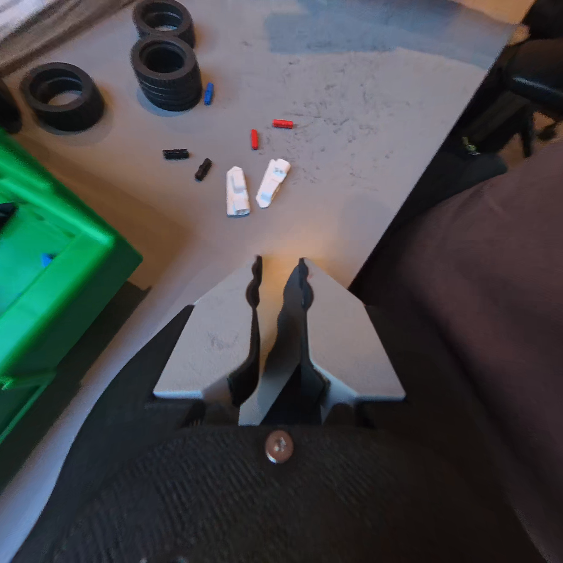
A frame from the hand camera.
Operator: What's the range from the camera to the point at (150, 125)?
1: 0.279 meters 2: 0.454 meters 3: 0.105 meters 4: 0.171 meters
Robot: 4
Operator: What is the direct line distance between the point at (150, 125) and the point at (201, 97)?
1: 0.099 meters 2: 0.462 meters 3: 0.214 meters 4: 0.046 meters
Robot: 4
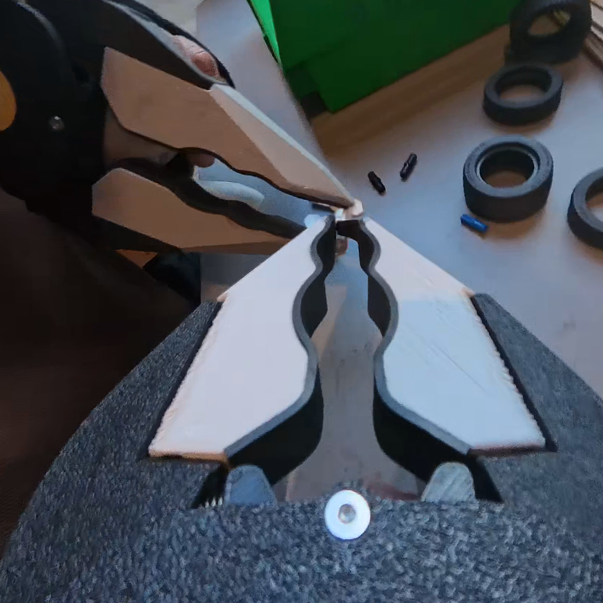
Operator: What's the range from the camera to the point at (572, 1)?
1: 0.182 meters 2: 0.284 meters 3: 0.444 meters
Robot: 1
Operator: What is the direct line distance between the point at (412, 136) and the point at (597, 56)?
1: 0.117 meters 2: 0.059 meters
Robot: 1
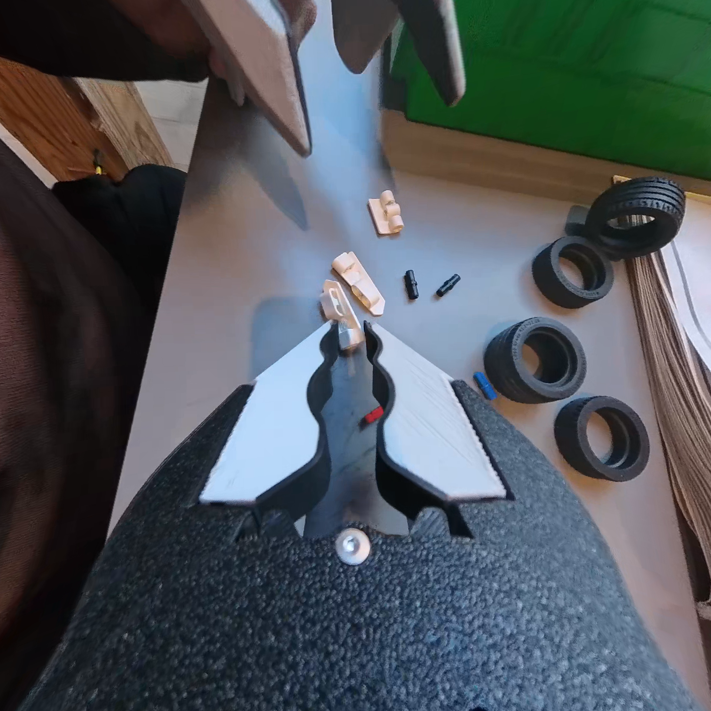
Operator: What's the range from the camera to the point at (638, 259)?
1: 0.192 meters 2: 0.340 meters
Robot: 1
Operator: What is the direct line distance between the point at (166, 159) and the point at (420, 39)?
1: 0.307 meters 2: 0.979 meters 3: 0.172 meters 4: 0.548 meters
Robot: 2
